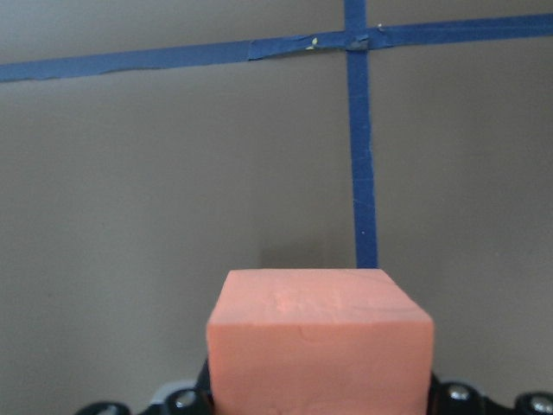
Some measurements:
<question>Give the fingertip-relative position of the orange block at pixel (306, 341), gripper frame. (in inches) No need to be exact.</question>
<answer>left: 0 in, up: 1 in, back: 2 in</answer>
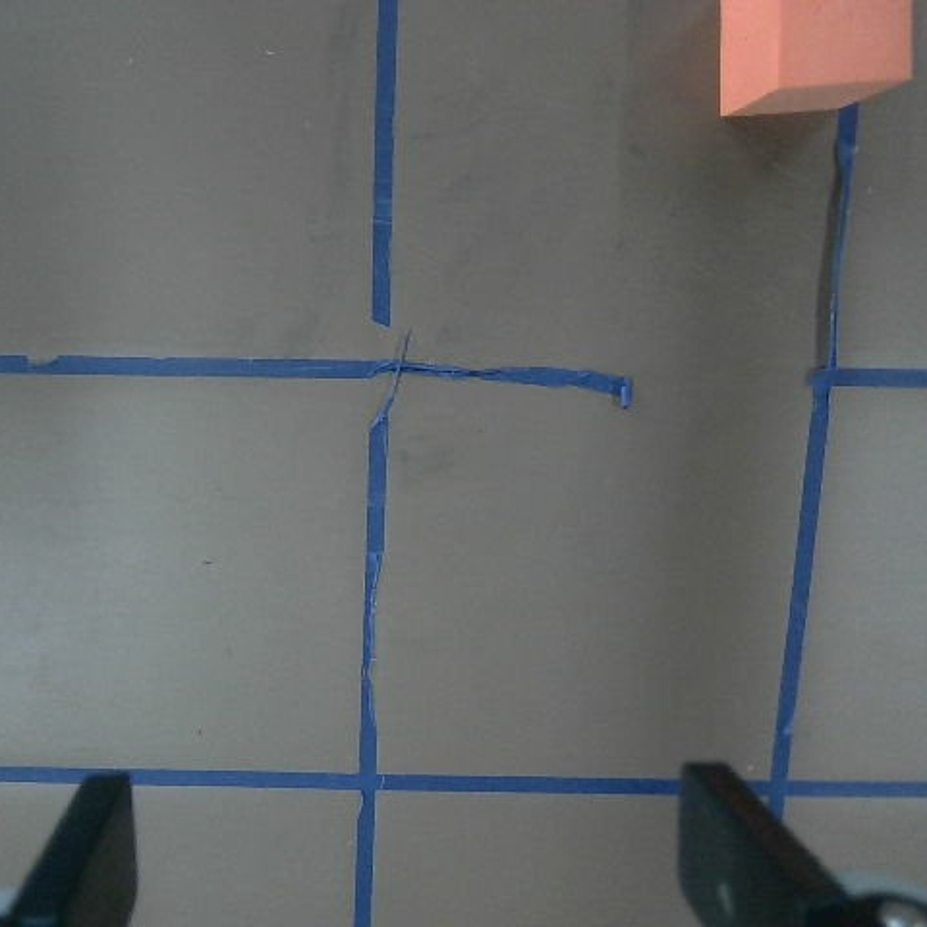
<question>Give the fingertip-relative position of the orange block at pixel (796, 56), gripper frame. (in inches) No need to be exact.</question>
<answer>right: 8 in, up: 9 in, forward: 10 in</answer>
